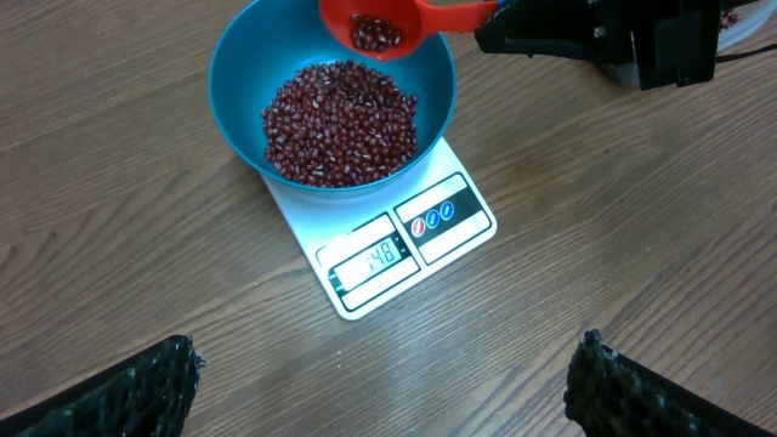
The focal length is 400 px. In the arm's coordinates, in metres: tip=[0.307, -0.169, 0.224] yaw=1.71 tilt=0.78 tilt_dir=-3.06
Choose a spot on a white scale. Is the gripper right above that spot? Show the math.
White scale: pixel (379, 238)
Going straight down, the gripper lands at: (369, 352)
Gap right in the picture: about 0.005 m
Gap up in the picture: about 0.088 m
Picture right, in the arm's axes = (cos(yaw), sin(yaw)) = (cos(1.71), sin(1.71)) = (-0.139, 0.990)
Picture up, in the arm's axes = (-sin(yaw), cos(yaw)) = (-0.990, -0.139)
Move = gap right * picture right + gap up * picture up = 0.005 * (-0.139, 0.990) + 0.088 * (-0.990, -0.139) = (-0.088, -0.007) m
Goal = tip + move = (0.307, -0.169) + (-0.088, -0.007) = (0.219, -0.176) m
Distance to move = sqrt((-0.088)^2 + (-0.007)^2) = 0.088 m
Lined up (within 0.02 m)? 0.088 >= 0.02, so no
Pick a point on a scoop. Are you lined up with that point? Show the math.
Scoop: pixel (421, 18)
Going straight down, the gripper lands at: (369, 352)
Gap right in the picture: about 0.022 m
Gap up in the picture: about 0.184 m
Picture right, in the arm's axes = (cos(yaw), sin(yaw)) = (cos(1.71), sin(1.71)) = (-0.139, 0.990)
Picture up, in the arm's axes = (-sin(yaw), cos(yaw)) = (-0.990, -0.139)
Move = gap right * picture right + gap up * picture up = 0.022 * (-0.139, 0.990) + 0.184 * (-0.990, -0.139) = (-0.185, -0.004) m
Goal = tip + move = (0.307, -0.169) + (-0.185, -0.004) = (0.122, -0.173) m
Distance to move = sqrt((-0.185)^2 + (-0.004)^2) = 0.185 m
Lined up (within 0.02 m)? 0.185 >= 0.02, so no
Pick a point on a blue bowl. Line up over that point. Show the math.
Blue bowl: pixel (276, 40)
Going straight down, the gripper lands at: (369, 352)
Gap right in the picture: about -0.082 m
Gap up in the picture: about 0.233 m
Picture right, in the arm's axes = (cos(yaw), sin(yaw)) = (cos(1.71), sin(1.71)) = (-0.139, 0.990)
Picture up, in the arm's axes = (-sin(yaw), cos(yaw)) = (-0.990, -0.139)
Move = gap right * picture right + gap up * picture up = -0.082 * (-0.139, 0.990) + 0.233 * (-0.990, -0.139) = (-0.219, -0.114) m
Goal = tip + move = (0.307, -0.169) + (-0.219, -0.114) = (0.088, -0.283) m
Distance to move = sqrt((-0.219)^2 + (-0.114)^2) = 0.247 m
Lined up already (within 0.02 m)? 0.247 >= 0.02, so no
